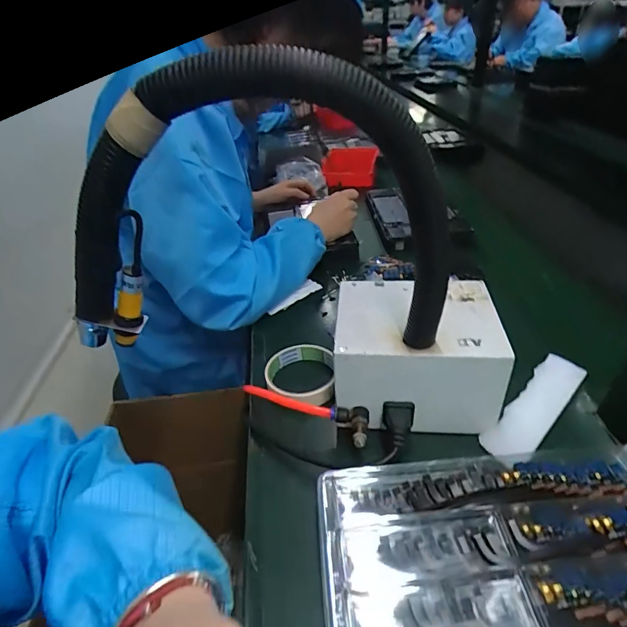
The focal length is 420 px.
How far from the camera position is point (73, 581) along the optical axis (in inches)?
9.14

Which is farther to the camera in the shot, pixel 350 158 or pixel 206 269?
pixel 350 158

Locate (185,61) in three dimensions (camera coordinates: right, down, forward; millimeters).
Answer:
(-71, -140, 232)

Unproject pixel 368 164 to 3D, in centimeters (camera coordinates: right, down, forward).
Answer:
(12.9, -34.6, 97.6)

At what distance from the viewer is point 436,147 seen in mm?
1258

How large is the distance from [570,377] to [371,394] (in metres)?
0.230

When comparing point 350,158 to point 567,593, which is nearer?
point 567,593

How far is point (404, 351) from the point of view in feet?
1.219

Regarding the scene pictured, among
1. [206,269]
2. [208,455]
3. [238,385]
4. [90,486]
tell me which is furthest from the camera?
[208,455]

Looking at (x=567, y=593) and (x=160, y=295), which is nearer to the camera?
(x=567, y=593)

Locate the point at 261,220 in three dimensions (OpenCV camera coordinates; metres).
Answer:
(-0.113, -0.203, 0.915)

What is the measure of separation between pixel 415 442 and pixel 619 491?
16.6 centimetres

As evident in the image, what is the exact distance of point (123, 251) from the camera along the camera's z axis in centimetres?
31.9

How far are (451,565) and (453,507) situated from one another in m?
0.041

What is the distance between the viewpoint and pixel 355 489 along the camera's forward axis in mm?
360

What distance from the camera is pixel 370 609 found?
28.6cm

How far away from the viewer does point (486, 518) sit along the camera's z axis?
12.74 inches

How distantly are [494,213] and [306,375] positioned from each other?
1247mm

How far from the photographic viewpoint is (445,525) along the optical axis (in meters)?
0.322

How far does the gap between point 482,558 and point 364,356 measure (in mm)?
174

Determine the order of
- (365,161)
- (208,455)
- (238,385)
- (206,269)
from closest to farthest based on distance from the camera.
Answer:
1. (206,269)
2. (238,385)
3. (208,455)
4. (365,161)

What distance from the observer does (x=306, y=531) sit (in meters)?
0.354

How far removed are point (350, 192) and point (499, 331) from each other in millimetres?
439
